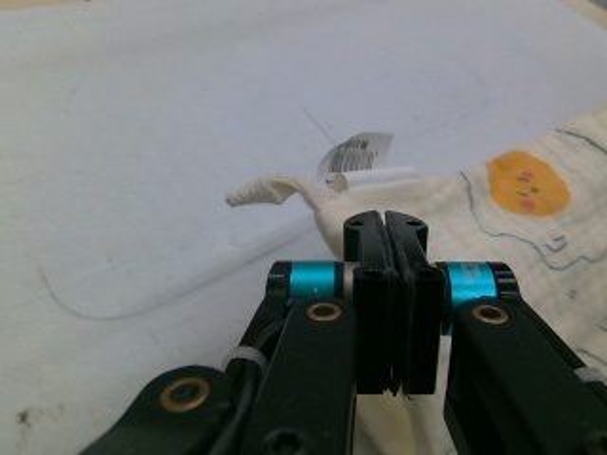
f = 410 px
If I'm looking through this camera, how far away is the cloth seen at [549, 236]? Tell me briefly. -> About 15.2 centimeters.
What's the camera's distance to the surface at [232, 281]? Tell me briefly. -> Close to 17.0 centimeters.
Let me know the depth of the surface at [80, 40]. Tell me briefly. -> 25.6 centimeters from the camera.
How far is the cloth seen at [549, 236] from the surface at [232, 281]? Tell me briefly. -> 12.7 centimeters
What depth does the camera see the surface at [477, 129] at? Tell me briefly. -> I'd estimate 24.8 centimeters.
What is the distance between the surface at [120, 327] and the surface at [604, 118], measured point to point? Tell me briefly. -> About 22.9 centimeters apart.
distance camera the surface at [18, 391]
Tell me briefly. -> Looks like 14.0 centimeters.
